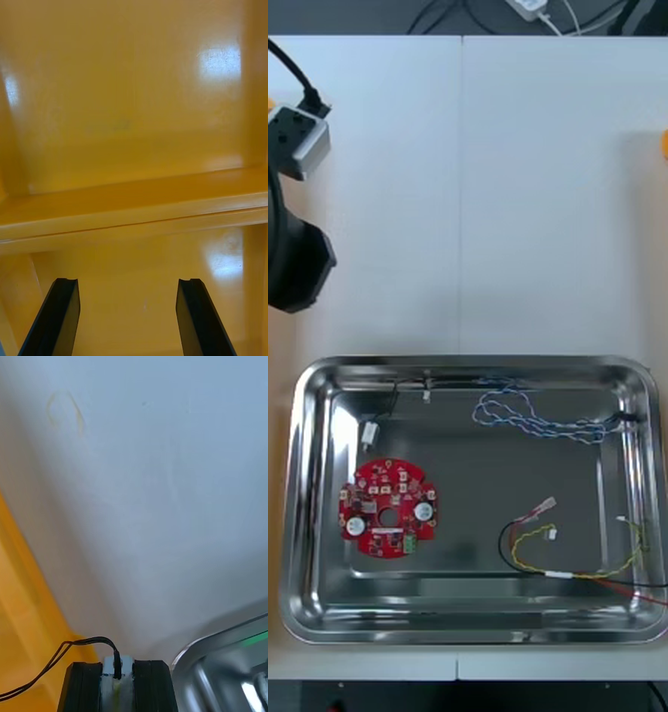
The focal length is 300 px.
- Compute the depth of point (99, 617) in camera coordinates. Measure in cm. Roughly is fine.
- Depth: 23 cm.
- Find the distance between point (55, 535) and the camera. Measure in cm. Roughly is fine.
- 22 cm or so.
- Camera-to-point (207, 465) range (cm)? Roughly is fine.
- The camera is 21 cm from point (207, 465).
- Depth reading at point (248, 584) (cm)? Roughly is fine.
- 22 cm from the camera.
